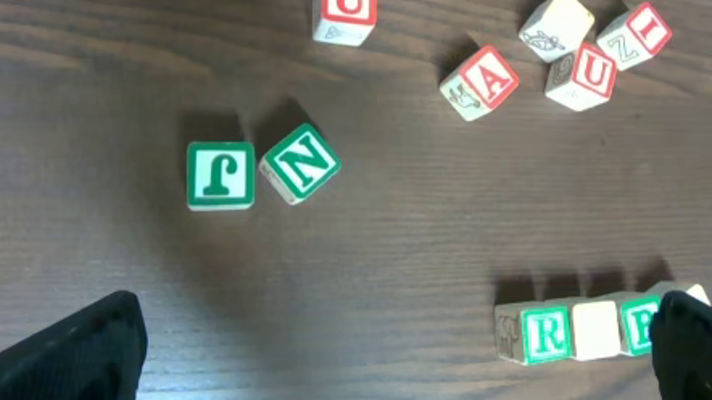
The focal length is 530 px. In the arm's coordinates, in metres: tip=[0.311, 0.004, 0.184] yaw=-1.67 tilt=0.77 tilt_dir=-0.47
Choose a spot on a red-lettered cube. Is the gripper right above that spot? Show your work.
Red-lettered cube: pixel (345, 8)
Spot straight below the gripper: (270, 288)
Gap right in the image ≈ 0.027 m
Gap up in the image ≈ 0.146 m
Image right, in the arm's axes = (cos(yaw), sin(yaw)) = (cos(-1.67), sin(-1.67)) = (-0.099, -0.995)
Image up, in the arm's axes = (-sin(yaw), cos(yaw)) = (0.995, -0.099)
Move = gap right × image right + gap up × image up = 0.027 × (-0.099, -0.995) + 0.146 × (0.995, -0.099) = (0.143, -0.041) m
New position = tip + move = (0.311, 0.004) + (0.143, -0.041) = (0.454, -0.037) m
Distance to move = √(0.143² + (-0.041)²) = 0.149 m
Lined up (within 0.02 m)? 0.149 ≥ 0.02, so no
